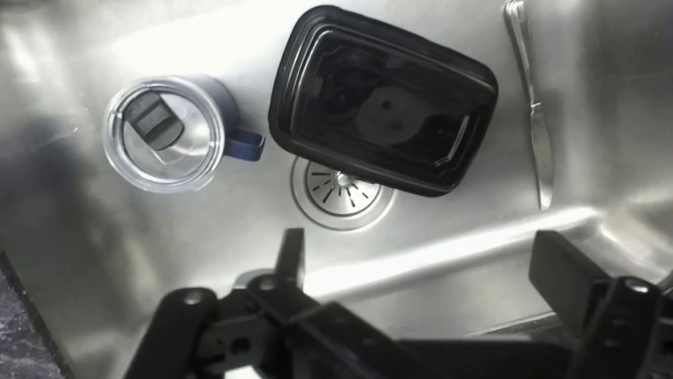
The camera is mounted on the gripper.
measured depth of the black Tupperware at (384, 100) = 15.0 in
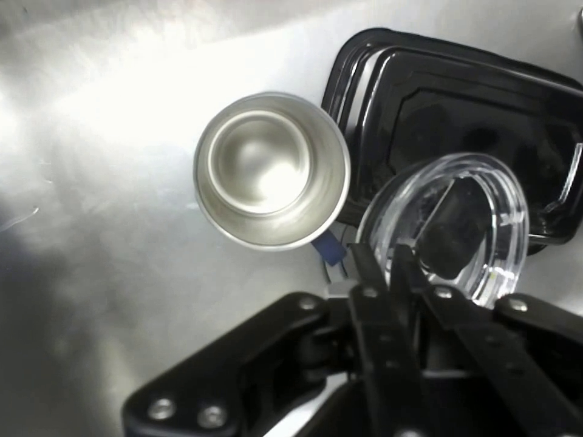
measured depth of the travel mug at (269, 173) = 13.5 in
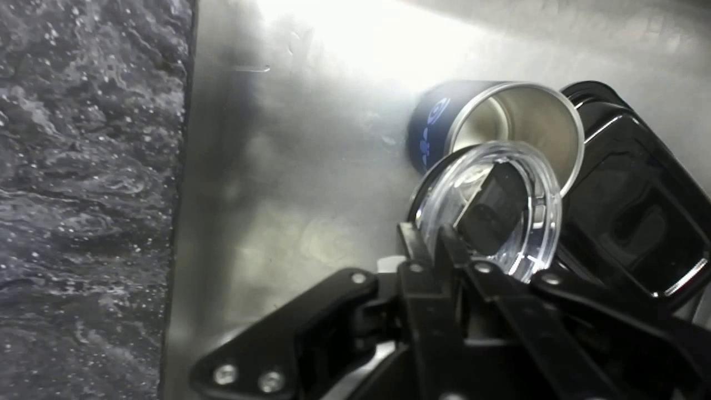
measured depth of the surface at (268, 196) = 13.4 in
